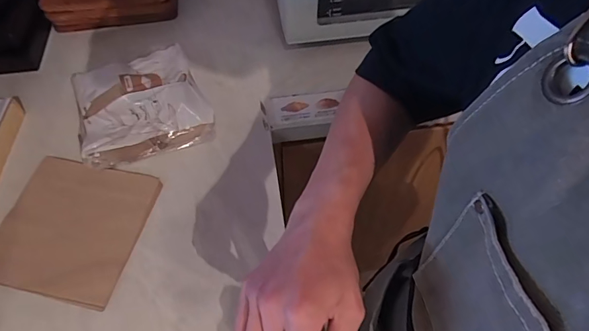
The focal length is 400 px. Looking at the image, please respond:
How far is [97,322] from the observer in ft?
1.645

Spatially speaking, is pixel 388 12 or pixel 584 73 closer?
pixel 584 73

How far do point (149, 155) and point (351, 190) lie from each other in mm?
400

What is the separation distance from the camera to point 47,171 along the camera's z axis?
0.628 metres

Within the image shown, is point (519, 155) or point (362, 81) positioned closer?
point (519, 155)

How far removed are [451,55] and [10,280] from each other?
60.8 cm

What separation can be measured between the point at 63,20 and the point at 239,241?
0.610m

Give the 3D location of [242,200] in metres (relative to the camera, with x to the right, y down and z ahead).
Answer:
(-0.079, 0.053, 0.602)

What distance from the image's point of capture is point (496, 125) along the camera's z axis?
246mm

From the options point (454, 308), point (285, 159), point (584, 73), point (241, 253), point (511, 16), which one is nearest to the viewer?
point (584, 73)

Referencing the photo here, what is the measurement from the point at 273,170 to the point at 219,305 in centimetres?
22.1

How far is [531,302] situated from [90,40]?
0.867 metres

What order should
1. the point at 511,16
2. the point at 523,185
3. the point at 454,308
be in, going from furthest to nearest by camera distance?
the point at 511,16 > the point at 454,308 > the point at 523,185

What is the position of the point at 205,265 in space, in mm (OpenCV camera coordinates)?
(-124, 139, 550)

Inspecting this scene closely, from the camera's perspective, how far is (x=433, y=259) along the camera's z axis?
0.328m

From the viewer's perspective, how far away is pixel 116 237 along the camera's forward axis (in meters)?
0.562

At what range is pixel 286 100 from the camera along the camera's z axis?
28.26 inches

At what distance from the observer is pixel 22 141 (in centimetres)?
64.5

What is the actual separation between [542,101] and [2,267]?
642 millimetres

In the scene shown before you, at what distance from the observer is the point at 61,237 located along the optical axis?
0.562 meters

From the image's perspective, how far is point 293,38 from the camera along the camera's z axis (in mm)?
755

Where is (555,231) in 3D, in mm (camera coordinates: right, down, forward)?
(133, 34, 214)

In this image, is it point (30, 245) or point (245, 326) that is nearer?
point (245, 326)
